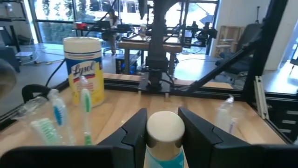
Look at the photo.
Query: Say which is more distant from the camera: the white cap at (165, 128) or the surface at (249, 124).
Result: The surface at (249, 124).
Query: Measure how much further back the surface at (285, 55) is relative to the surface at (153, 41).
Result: 3.04 meters.
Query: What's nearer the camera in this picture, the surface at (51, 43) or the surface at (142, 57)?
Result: The surface at (142, 57).
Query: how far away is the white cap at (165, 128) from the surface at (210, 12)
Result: 4.83 meters.
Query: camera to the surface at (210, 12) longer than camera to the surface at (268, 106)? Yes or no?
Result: Yes.
